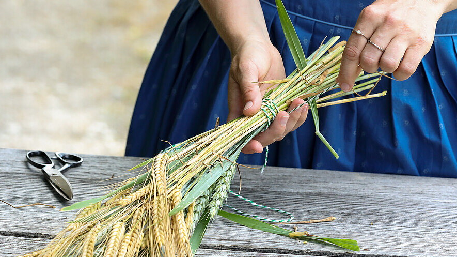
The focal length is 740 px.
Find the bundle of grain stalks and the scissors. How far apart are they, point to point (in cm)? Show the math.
Bundle of grain stalks: at (165, 206), depth ≈ 83.2 cm
Scissors: at (54, 171), depth ≈ 101.5 cm
Difference across the image ≈ 16.2 cm
Depth difference = 101.5 - 83.2 = 18.3 cm
Total distance = √(difference across the image² + depth difference²) = √(16.2² + 18.3²) = 24.4 cm
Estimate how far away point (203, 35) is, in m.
1.32
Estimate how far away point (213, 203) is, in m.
0.88
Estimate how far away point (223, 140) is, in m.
0.94
